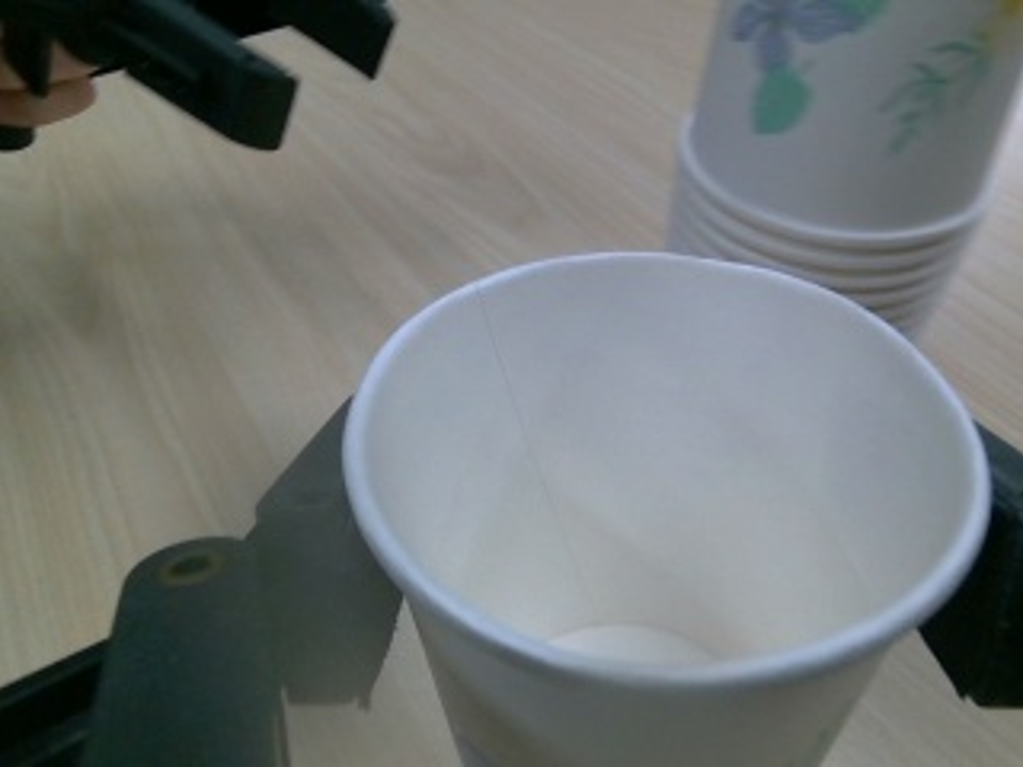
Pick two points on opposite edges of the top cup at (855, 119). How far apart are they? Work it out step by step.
Physical size ≈ 6.1 cm
Edges: (695, 119), (1005, 119)
Apparent size = 1005 - 695 = 310 px
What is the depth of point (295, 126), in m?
0.377
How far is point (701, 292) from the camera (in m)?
0.094
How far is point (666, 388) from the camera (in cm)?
10.0
